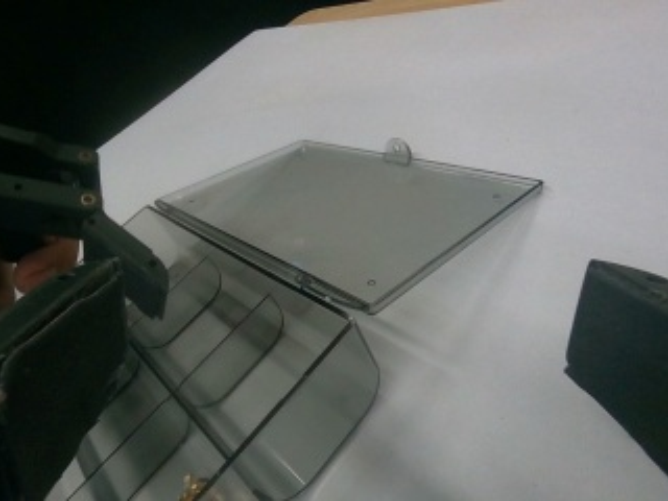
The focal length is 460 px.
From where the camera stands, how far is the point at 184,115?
505 millimetres

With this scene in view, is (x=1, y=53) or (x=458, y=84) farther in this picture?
(x=1, y=53)

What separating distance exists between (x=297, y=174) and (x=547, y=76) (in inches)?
6.73

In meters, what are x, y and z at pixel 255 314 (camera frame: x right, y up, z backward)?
(-0.041, -0.033, -0.233)

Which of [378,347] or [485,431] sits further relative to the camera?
[378,347]

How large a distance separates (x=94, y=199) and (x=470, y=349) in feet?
0.49

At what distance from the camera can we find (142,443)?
20.0 centimetres

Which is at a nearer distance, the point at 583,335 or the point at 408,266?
the point at 583,335

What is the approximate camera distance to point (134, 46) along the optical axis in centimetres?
76.5

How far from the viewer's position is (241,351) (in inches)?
8.60

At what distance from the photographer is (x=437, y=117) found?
30.6cm

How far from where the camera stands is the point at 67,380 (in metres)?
0.07

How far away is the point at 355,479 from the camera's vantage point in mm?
159

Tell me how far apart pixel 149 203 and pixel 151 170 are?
66 millimetres

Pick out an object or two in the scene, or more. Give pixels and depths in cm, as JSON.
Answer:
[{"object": "lid", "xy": [349, 213], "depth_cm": 26.6}]

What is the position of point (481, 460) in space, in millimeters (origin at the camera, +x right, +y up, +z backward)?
(47, -68, -150)

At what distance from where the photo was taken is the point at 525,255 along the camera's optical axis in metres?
0.20

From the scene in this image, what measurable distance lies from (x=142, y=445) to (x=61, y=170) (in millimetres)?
126
